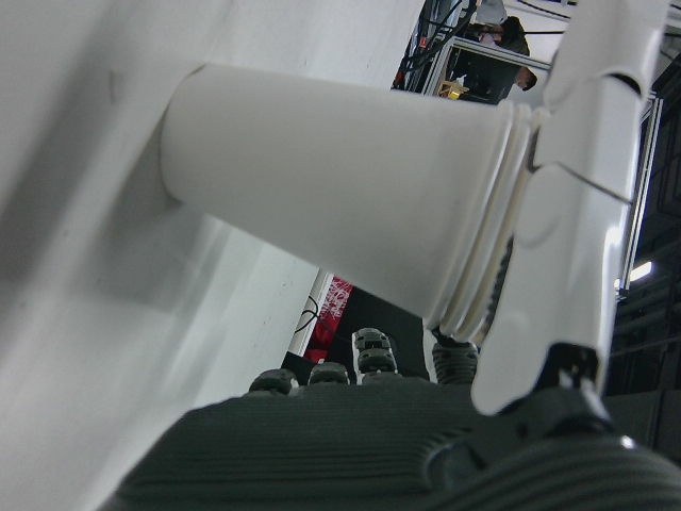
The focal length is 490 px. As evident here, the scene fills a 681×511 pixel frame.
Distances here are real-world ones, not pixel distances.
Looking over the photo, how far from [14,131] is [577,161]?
0.391 ft

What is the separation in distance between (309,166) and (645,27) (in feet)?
0.28

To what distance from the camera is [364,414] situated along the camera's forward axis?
9.2cm

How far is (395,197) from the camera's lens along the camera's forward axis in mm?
131

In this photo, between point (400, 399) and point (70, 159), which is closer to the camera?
point (400, 399)

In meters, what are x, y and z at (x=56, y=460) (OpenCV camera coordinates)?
(-0.099, 0.070, 0.170)

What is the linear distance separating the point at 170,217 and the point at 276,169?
0.07 m

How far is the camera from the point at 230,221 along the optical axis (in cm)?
16.9

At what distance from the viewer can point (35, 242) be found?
0.13m

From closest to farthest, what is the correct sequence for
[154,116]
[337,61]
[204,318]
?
[154,116] < [204,318] < [337,61]

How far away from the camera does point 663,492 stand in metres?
0.07

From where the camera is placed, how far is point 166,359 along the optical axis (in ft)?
0.75

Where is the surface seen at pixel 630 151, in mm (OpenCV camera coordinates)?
(51, -19, 88)

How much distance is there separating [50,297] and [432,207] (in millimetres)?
110

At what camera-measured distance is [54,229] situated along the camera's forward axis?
13.4 centimetres

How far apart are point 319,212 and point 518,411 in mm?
83

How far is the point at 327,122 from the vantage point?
0.465ft

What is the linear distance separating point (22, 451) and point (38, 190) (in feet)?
0.28

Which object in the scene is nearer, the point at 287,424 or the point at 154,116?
the point at 287,424

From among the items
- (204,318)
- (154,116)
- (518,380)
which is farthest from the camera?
(204,318)

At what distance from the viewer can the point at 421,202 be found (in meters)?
0.13

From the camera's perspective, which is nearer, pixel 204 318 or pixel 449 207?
pixel 449 207

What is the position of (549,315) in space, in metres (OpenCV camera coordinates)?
(0.033, 0.009, 0.078)
